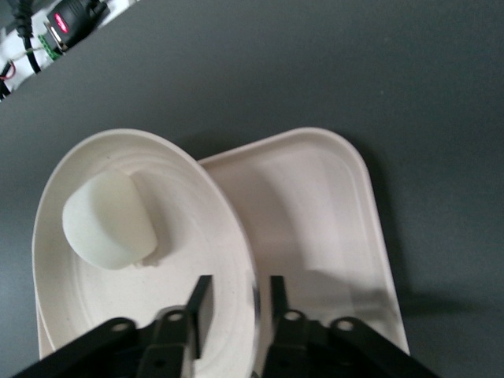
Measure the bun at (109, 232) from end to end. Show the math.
Physical size ≈ 5.8 cm
Edges: (87, 181), (124, 267)
Size in the image = √((124 − 87)² + (267 − 181)²) = 94 px
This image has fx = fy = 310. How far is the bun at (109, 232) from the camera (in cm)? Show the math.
Distance = focal length × physical size / size in the image = 310 × 5.8 / 94 = 19.1 cm
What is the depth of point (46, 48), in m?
0.300
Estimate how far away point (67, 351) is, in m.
0.100
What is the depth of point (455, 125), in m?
0.151
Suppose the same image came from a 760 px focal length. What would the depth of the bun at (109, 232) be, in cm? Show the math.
Distance = focal length × physical size / size in the image = 760 × 5.8 / 94 = 46.9 cm
